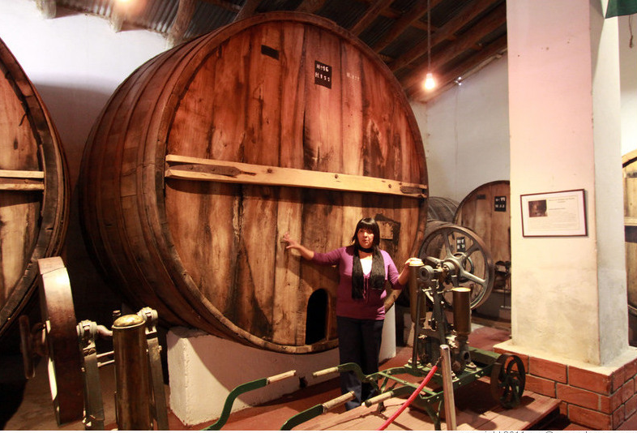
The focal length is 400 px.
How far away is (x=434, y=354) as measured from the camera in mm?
2124

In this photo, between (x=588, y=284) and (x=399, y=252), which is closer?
(x=588, y=284)

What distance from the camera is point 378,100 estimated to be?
2762mm

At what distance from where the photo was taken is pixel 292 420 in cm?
153

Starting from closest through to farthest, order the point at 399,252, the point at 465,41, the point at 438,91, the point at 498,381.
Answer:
the point at 498,381 < the point at 399,252 < the point at 465,41 < the point at 438,91

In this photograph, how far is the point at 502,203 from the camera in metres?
4.83

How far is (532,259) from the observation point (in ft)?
7.98

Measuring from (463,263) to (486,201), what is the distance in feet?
5.69

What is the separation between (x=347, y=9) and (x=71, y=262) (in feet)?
11.8

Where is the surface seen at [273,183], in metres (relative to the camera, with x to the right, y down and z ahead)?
(-0.24, -0.17, 2.12)

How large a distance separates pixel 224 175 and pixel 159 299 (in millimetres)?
714

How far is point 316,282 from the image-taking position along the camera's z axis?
2.38 metres

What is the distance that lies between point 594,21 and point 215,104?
2159 mm

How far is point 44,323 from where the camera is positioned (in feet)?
4.45

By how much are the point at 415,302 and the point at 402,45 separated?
431cm

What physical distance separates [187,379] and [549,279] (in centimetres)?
218

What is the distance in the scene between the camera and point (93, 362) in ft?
4.07

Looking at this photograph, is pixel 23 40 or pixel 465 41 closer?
pixel 23 40

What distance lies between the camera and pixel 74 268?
2.91m

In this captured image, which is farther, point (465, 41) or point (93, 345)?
point (465, 41)

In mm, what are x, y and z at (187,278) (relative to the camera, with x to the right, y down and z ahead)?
(-589, 279, 1783)

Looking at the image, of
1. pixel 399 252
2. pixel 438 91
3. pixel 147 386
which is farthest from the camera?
pixel 438 91

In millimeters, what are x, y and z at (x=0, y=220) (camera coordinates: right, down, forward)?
(-1413, 20, 1750)
